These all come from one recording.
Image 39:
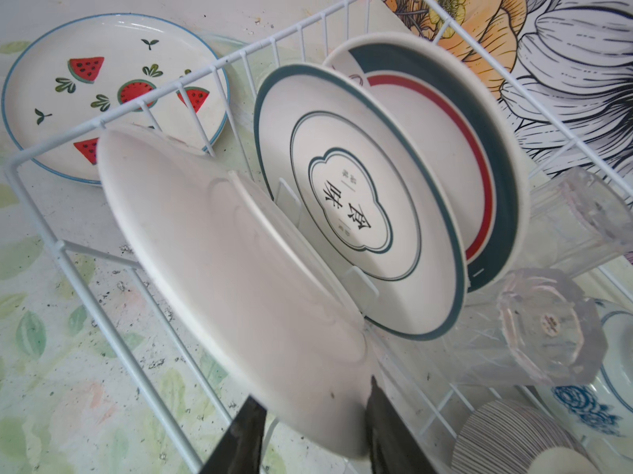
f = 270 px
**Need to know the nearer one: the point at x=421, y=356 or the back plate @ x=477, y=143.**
The back plate @ x=477, y=143.

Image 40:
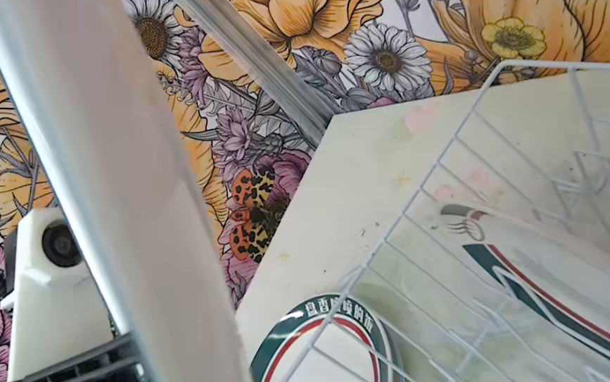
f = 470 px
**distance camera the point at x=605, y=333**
33.0 cm.

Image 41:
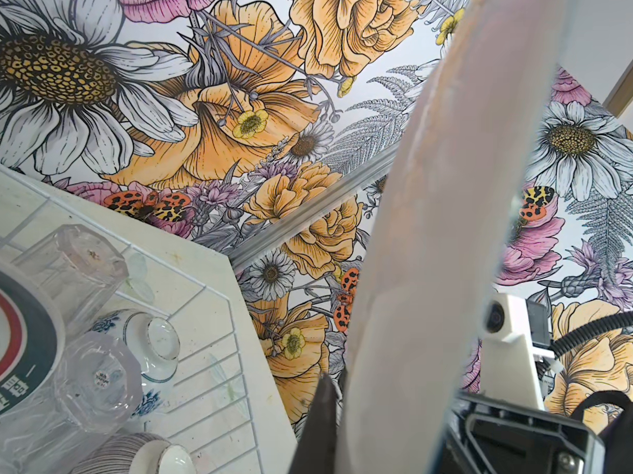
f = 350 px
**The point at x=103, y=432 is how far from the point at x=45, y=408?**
3.9 cm.

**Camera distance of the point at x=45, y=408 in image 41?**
25.0 cm.

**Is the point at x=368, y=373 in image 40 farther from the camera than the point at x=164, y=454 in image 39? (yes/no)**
Yes.

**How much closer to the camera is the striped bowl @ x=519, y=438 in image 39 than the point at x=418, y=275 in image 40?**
32.3 cm.

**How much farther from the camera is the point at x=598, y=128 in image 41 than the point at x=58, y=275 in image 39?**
50.2 cm.

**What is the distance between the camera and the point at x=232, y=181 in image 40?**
75.6 cm.

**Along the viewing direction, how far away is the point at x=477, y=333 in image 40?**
43.3 cm.

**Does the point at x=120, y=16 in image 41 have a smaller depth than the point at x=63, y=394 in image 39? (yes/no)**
No.

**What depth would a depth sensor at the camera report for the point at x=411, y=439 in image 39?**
6.5 cm.

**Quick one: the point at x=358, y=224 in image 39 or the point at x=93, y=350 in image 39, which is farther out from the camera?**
The point at x=93, y=350 in image 39.

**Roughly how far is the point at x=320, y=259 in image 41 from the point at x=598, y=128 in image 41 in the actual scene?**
71.5 cm.

